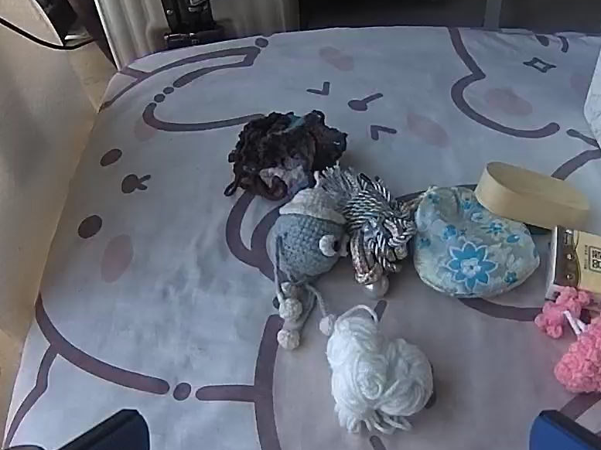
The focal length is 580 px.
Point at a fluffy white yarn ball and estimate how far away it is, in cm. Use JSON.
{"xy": [380, 378], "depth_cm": 31.8}
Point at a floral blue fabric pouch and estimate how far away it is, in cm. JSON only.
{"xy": [466, 252], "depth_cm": 38.3}
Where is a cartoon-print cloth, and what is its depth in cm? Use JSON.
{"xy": [157, 318], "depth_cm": 40.3}
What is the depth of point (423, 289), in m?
0.403
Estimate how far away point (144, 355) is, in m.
0.386
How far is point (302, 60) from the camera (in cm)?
56.9
